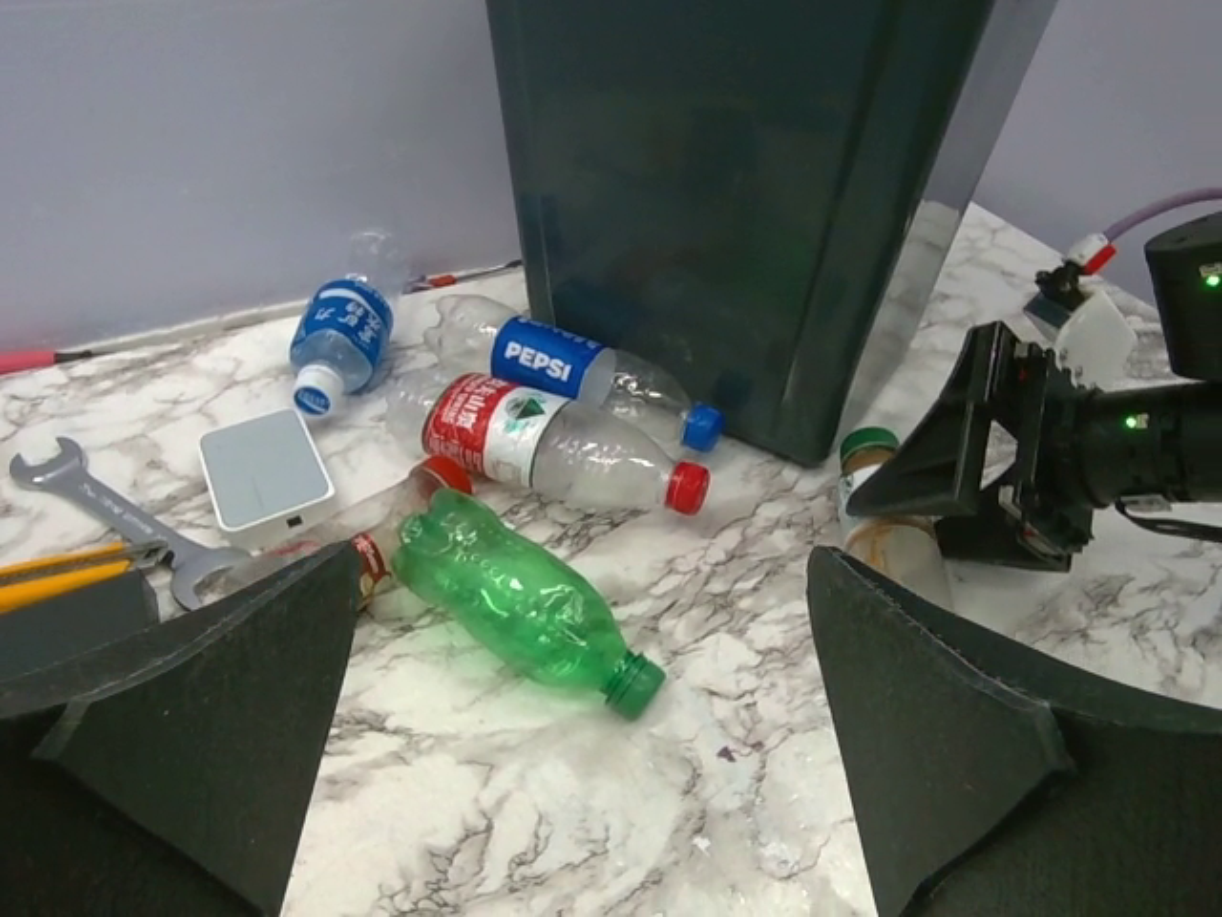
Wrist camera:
(1) To grasp the green bottle, what opening width is needed? I need it in cm. Just the number.
Solution: 5.7
(2) Which one is more in the foreground, the cap near (690,478) or the marble?
Solution: marble
(3) For this image, determine the depth of the green bottle. I need it in cm. Just the number.
Solution: 37.8
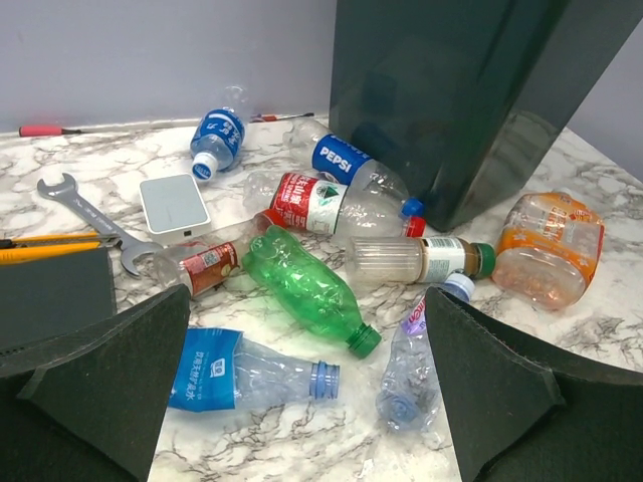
(4) To grasp the red label near (208,268), what opening width is needed? I need it in cm. Just the number.
Solution: 5.0
(5) Which one is more in the foreground, the blue label near (204,381) or the orange juice bottle?
Solution: blue label
(6) For this image, determine the depth of the red label near (208,268). I need it in cm. Just the number.
Solution: 38.2
